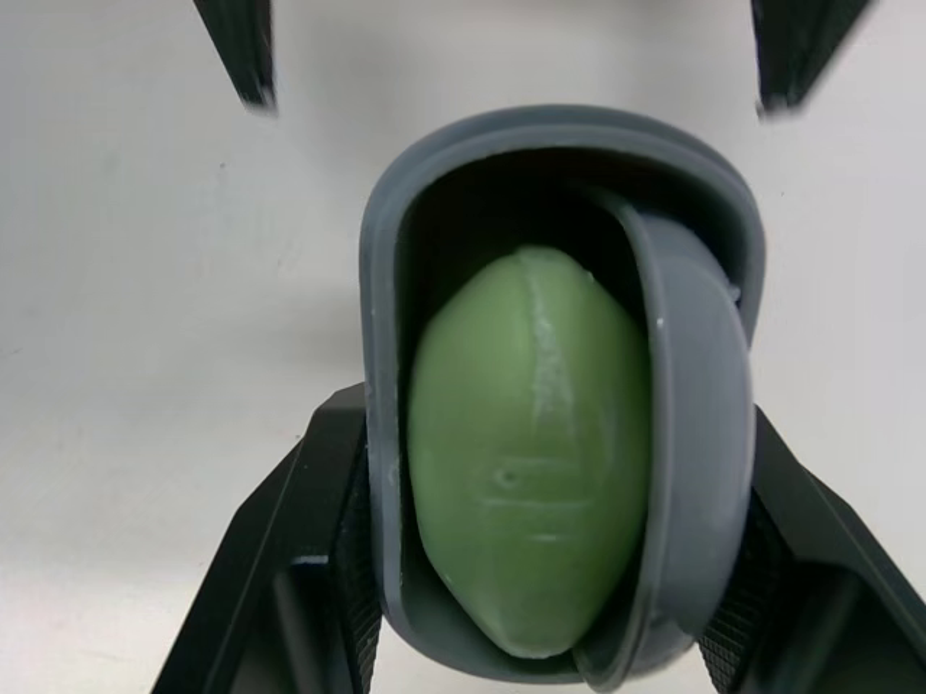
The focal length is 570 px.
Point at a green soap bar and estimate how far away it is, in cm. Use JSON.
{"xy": [528, 405], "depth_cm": 5.4}
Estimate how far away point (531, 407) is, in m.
0.054
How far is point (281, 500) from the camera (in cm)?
6.1
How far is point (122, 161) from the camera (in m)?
0.135
